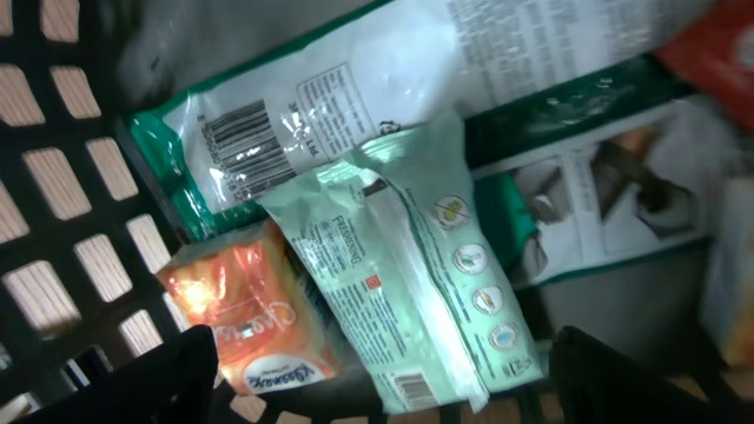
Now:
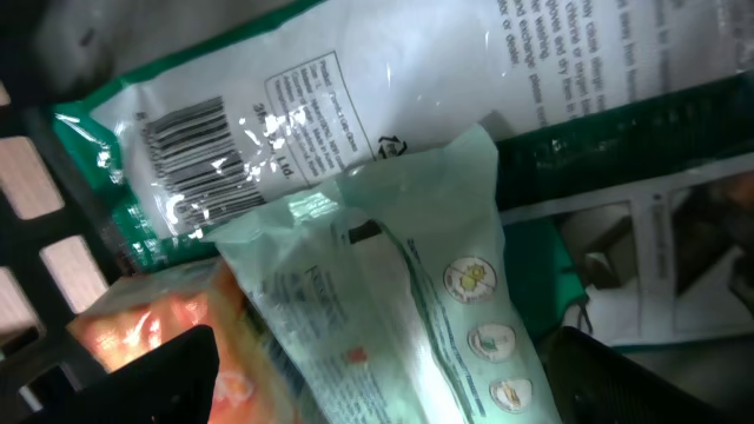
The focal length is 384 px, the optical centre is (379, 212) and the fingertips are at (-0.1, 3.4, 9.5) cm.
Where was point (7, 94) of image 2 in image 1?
[98, 108]
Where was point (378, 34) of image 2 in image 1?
[376, 49]
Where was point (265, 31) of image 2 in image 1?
[295, 51]
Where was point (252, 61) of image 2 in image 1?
[286, 73]
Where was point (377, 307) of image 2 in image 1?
[386, 243]
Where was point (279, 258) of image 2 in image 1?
[312, 213]
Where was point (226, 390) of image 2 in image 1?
[275, 317]
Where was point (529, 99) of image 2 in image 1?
[483, 88]
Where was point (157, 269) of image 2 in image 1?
[208, 238]
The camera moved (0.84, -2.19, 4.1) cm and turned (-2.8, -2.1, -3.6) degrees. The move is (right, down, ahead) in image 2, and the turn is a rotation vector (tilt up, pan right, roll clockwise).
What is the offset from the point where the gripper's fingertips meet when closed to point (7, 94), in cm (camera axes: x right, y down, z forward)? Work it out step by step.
Same point in image 1: (98, 108)
Lens distortion: small
Corrected for the turn = (98, 108) rotated by (2.8, 2.1, 3.6) degrees = (122, 74)
Shift in x = 122 - 7 = 115 px
Pixels from centre = 122 - 379 = -257 px
Depth = (focal length * move right - pixels from centre * move ahead) / shift = (384 * 0.84 - (-257) * 4.1) / 115 = (322.56 - (-1053.7)) / 115 = 1376.26 / 115 = 12.0 cm
Right of the camera: about -11.8 cm
Down from the camera: about -3.7 cm
From the fingertips = (right, down, depth) - fingertips = (-11.8, -3.7, 12.0) - (-0.1, 3.4, 9.5) = (-11.7, -7.1, 2.5) cm
Between the fingers? no
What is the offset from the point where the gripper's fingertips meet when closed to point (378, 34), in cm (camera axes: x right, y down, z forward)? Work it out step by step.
Same point in image 1: (376, 49)
Lens distortion: small
Corrected for the turn = (376, 49) rotated by (2.8, 2.1, 3.6) degrees = (401, 27)
Shift in x = 401 - 378 = 23 px
Pixels from centre = 401 - 379 = 22 px
Depth = (focal length * move right - pixels from centre * move ahead) / shift = (384 * 0.84 - 22 * 4.1) / 23 = (322.56 - 90.2) / 23 = 232.36 / 23 = 10.1 cm
Right of the camera = (x - centre x) * depth / focal length = (378 - 379) * 10.1 / 384 = 0.0 cm
Down from the camera = (y - centre y) * depth / focal length = (34 - 212) * 10.1 / 384 = -4.7 cm
From the fingertips = (right, down, depth) - fingertips = (0.0, -4.7, 10.1) - (-0.1, 3.4, 9.5) = (0.1, -8.1, 0.6) cm
Between the fingers? no
